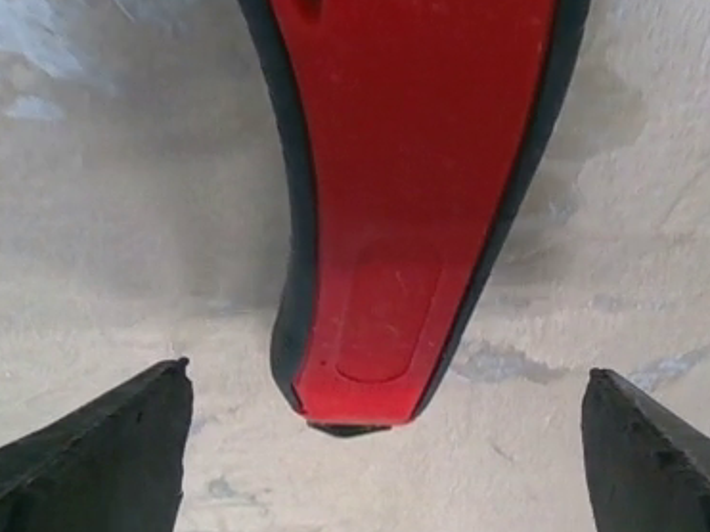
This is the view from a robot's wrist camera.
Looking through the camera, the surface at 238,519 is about 25 cm away.
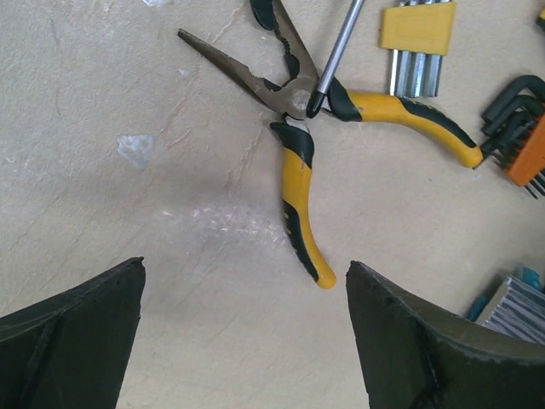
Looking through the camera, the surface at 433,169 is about 21 cm away.
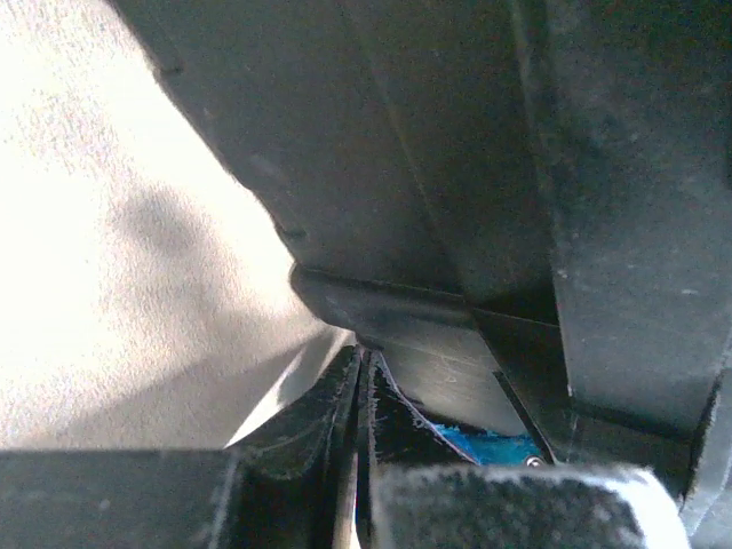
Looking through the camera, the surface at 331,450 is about 8 cm away.
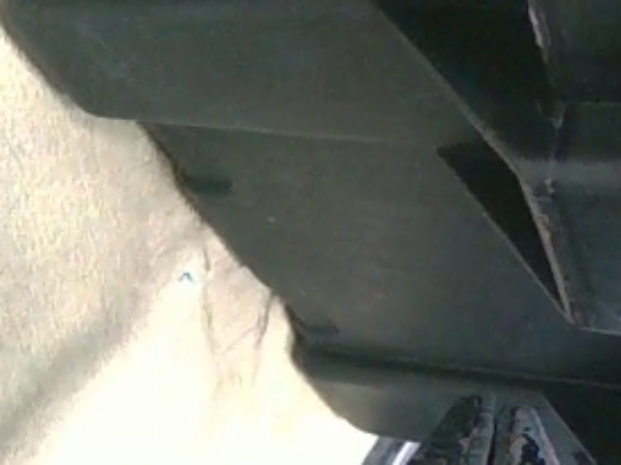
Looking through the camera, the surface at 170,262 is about 18 cm away.
